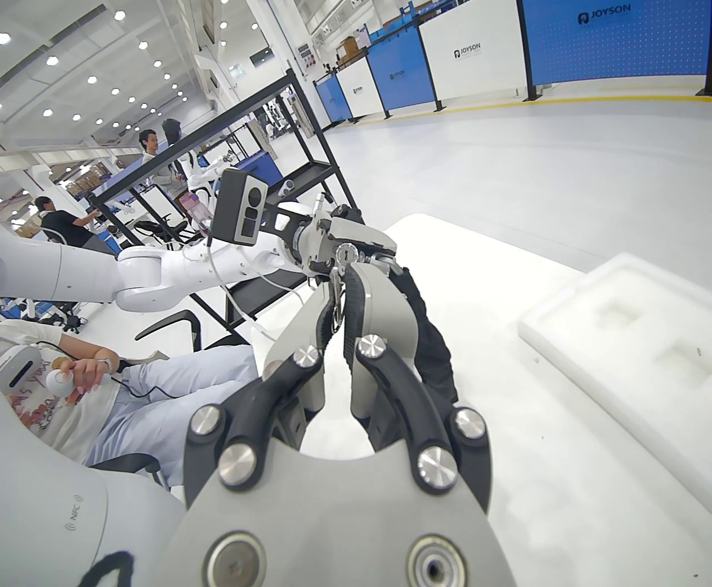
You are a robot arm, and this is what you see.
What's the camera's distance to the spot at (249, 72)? ~586.5 cm.
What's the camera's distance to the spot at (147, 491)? ~35.3 cm.
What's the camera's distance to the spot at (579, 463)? ~27.0 cm.
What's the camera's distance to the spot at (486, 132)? ~263.9 cm.
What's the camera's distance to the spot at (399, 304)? ~10.1 cm.
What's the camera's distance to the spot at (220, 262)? ~42.5 cm.
